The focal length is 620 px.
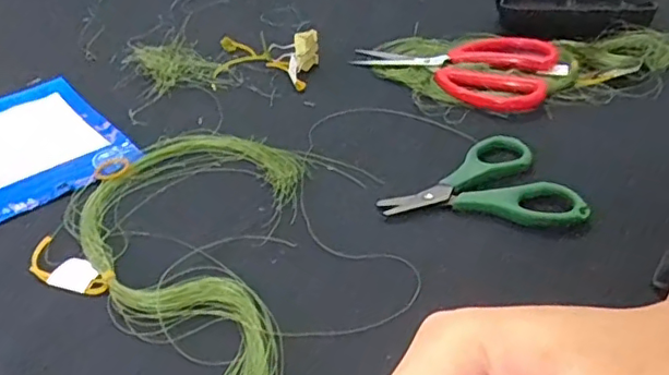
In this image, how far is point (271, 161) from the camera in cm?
35.9

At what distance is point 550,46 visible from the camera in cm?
45.2

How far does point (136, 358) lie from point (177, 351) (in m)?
0.016

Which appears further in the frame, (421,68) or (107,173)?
(421,68)

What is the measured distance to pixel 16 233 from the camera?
12.38 inches

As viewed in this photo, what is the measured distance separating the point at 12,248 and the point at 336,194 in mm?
166

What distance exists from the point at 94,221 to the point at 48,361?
0.283 ft

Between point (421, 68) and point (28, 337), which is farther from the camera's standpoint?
point (421, 68)

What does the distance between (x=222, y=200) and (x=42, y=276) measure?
95mm

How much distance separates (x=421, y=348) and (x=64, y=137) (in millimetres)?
313

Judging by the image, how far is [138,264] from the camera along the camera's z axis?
294 millimetres

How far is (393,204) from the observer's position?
1.068 ft

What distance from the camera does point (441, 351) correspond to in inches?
6.10

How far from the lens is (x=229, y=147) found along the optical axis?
1.220ft

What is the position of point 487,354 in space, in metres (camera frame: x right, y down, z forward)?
(0.037, 0.041, 0.155)

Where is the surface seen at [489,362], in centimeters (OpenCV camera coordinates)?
(3.8, 4.3, 15.5)

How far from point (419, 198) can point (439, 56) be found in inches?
6.65

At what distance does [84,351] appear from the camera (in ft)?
0.830

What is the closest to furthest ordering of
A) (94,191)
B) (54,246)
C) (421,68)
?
(54,246) → (94,191) → (421,68)

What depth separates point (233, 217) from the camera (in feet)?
1.059

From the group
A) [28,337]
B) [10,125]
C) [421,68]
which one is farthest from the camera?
[421,68]

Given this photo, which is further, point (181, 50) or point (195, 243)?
point (181, 50)

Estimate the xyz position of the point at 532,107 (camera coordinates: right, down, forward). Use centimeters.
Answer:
(12.4, -5.1, 39.5)
